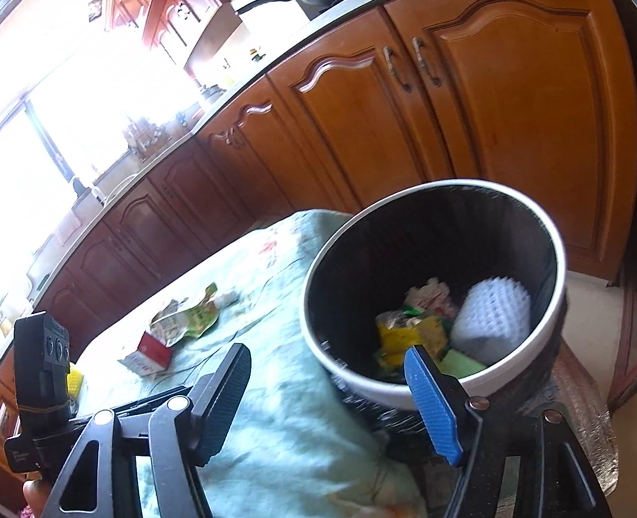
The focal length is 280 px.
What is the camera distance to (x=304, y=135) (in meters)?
0.82

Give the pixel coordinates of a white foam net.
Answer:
(492, 322)

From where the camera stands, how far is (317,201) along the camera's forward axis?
1074mm

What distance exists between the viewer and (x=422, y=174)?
0.64 meters

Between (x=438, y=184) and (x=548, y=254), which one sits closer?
(x=548, y=254)

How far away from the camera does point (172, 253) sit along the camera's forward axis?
1.39m

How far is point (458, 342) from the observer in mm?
201

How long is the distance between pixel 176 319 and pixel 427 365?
323 millimetres

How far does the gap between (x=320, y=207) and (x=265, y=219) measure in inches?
22.29

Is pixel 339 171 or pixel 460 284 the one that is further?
pixel 339 171

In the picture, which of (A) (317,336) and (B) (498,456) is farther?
(A) (317,336)

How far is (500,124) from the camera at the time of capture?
40.0 centimetres

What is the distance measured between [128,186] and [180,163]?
0.32 m

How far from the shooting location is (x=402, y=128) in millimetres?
578

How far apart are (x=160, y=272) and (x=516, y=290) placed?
1564 millimetres

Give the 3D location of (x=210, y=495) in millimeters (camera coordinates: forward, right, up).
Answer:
(134, -80, -168)

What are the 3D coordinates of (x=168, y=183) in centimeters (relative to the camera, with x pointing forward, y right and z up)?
(130.8, -80.9, 41.5)

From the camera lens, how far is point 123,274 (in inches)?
48.42
